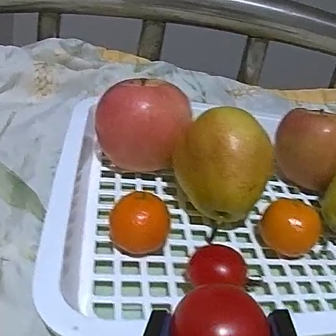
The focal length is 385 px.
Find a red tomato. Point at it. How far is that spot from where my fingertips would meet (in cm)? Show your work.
Where the fingertips would meet: at (217, 322), depth ≈ 13.1 cm
Red tomato: at (221, 333), depth ≈ 10.4 cm
Ahead = object depth − fingertip depth = 10.4 − 13.1 = -2.7 cm
Right of the fingertips ≈ 0.1 cm
Down from the fingertips ≈ -0.4 cm
Distance = √(ahead² + right² + down²) = √((-2.7)² + 0.1² + (-0.4)²) = 2.7 cm
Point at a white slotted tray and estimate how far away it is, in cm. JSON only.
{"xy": [56, 230], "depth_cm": 19.7}
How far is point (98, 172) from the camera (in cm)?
28.4
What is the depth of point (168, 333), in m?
0.112
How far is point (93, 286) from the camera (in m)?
0.204
